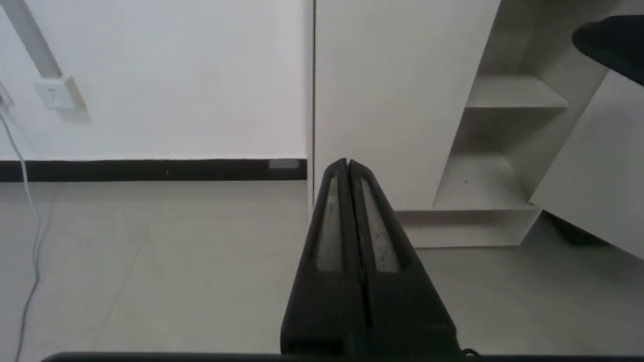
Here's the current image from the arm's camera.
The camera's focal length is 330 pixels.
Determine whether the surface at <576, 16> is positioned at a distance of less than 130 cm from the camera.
Yes.

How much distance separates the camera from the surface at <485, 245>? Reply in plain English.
It's 74.1 cm away.

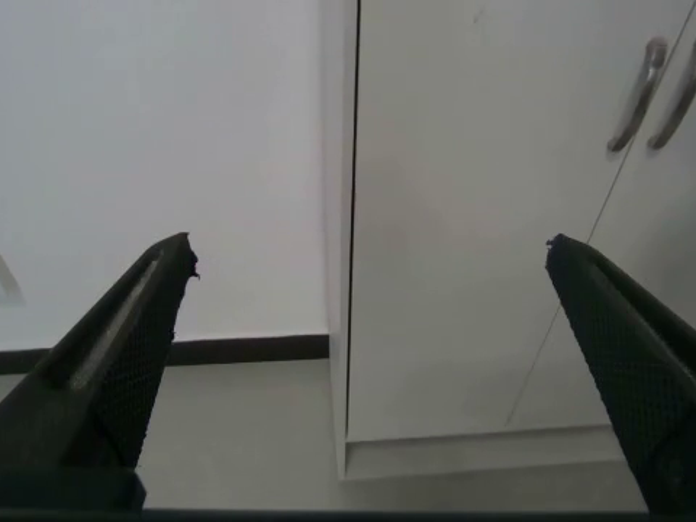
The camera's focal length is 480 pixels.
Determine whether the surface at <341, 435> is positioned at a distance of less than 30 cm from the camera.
No.

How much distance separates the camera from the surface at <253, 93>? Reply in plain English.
It's 57.6 cm away.

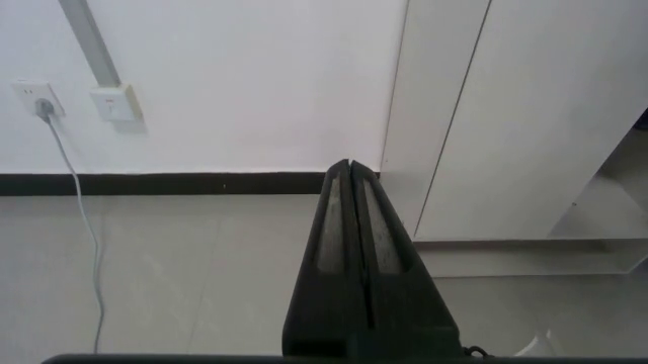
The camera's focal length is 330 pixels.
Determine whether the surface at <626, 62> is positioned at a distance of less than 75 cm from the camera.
Yes.

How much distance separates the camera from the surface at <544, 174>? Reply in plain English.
It's 45.3 cm away.

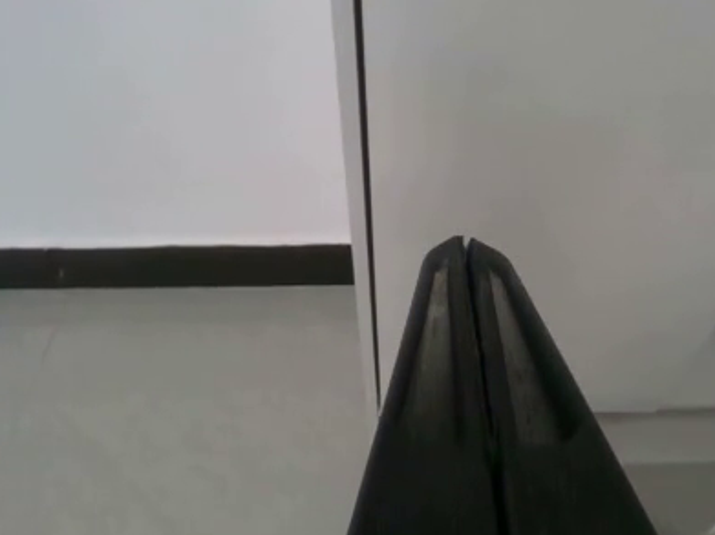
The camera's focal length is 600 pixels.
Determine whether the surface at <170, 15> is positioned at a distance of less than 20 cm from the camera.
No.

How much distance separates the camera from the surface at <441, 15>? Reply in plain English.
It's 22.2 cm away.

